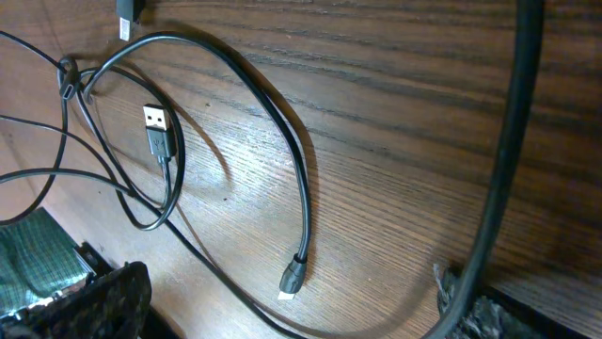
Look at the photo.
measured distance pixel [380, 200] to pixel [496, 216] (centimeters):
3.3
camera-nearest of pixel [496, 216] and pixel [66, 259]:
pixel [496, 216]
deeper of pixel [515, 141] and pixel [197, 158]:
pixel [197, 158]
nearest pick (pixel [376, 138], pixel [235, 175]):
pixel [376, 138]
